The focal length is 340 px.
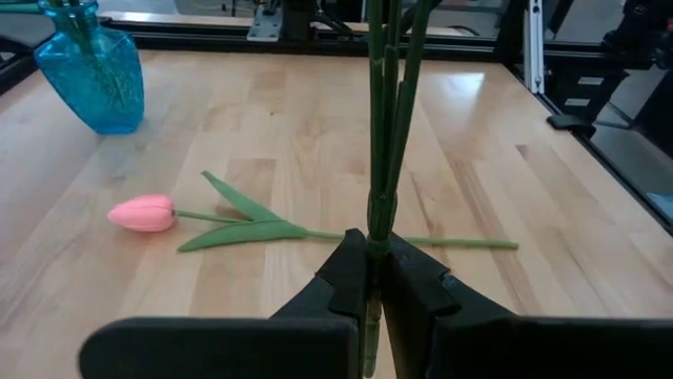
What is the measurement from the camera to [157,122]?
0.40 meters

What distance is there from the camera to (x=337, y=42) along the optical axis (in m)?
0.57

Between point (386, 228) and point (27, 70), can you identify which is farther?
point (27, 70)

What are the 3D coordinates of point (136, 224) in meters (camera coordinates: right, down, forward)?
(-0.159, 0.025, 0.266)

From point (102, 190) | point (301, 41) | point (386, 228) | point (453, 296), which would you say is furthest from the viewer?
point (301, 41)

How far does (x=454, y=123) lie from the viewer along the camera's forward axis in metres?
0.44

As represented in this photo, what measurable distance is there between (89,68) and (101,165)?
0.306ft

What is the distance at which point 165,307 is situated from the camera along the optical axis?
23.4 cm

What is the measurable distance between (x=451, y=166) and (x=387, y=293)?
30.8cm

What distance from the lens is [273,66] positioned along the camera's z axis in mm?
529

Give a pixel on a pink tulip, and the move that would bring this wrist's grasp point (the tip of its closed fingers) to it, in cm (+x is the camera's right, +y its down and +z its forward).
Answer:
(148, 214), offset (-15.9, -0.3, 15.5)

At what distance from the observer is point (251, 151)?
37.0 cm

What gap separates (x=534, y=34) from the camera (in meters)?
0.52

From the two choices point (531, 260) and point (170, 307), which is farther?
point (531, 260)

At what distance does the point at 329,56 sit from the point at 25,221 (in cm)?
45.6

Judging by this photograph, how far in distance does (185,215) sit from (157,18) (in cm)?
53.5

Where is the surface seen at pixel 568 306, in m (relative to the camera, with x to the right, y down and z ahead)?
(0.173, 0.086, 0.254)

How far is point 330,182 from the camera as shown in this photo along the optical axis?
340 millimetres
